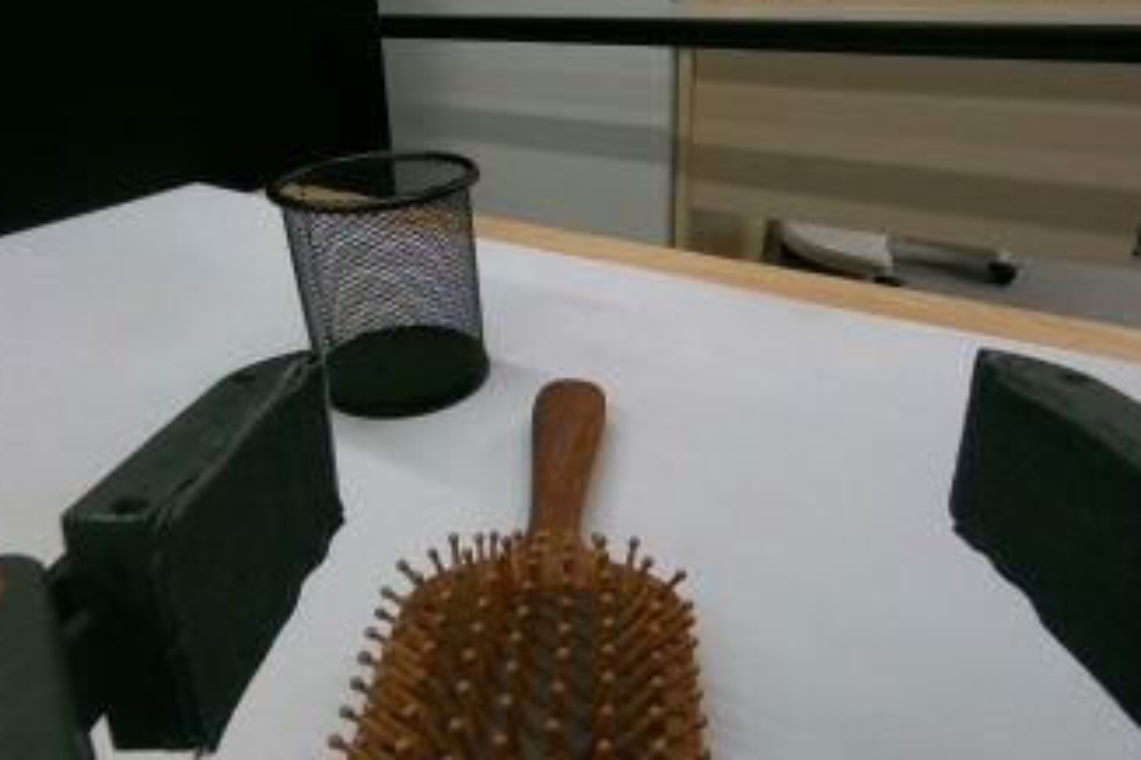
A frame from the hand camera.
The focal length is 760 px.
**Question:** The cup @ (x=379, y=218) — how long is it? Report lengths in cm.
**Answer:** 12.6 centimeters

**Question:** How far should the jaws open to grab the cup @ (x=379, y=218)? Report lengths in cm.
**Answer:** 7.6 centimeters

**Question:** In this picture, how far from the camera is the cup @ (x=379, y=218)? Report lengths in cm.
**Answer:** 29.8 centimeters

